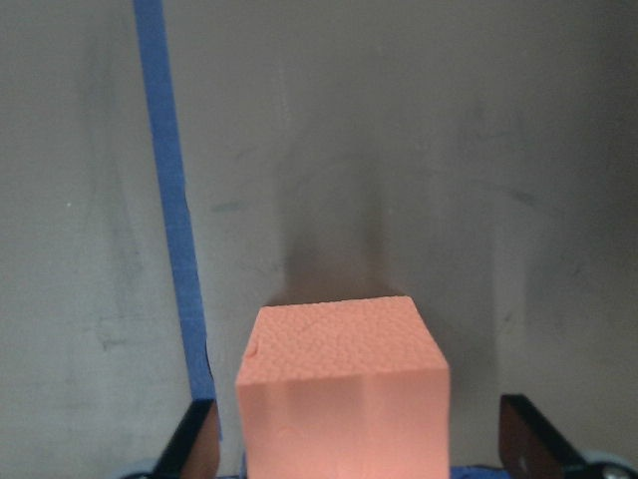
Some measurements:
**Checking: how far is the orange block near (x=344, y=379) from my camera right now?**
4.9 inches

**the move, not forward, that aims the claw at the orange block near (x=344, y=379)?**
left by 0.2 inches, then up by 1.0 inches

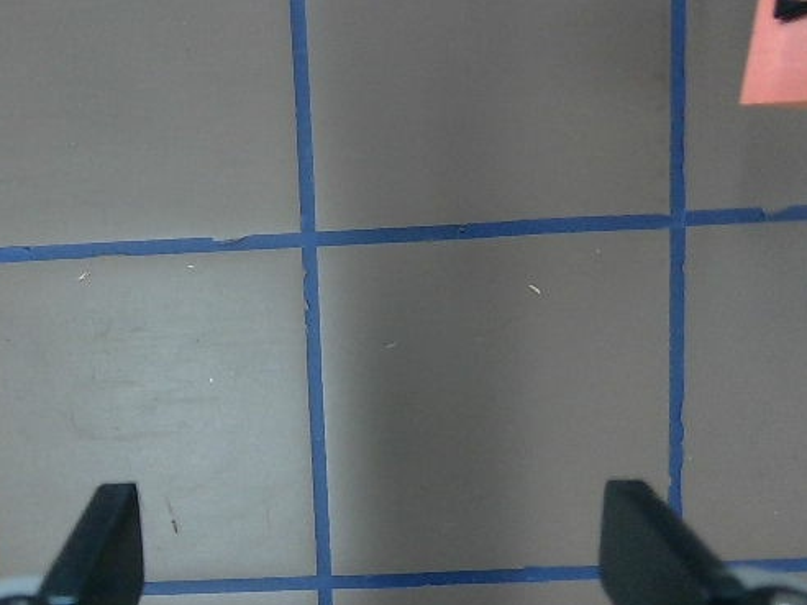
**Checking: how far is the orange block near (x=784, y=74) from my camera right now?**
14.3 inches

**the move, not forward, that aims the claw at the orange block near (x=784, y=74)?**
right by 8.2 inches, then up by 4.2 inches

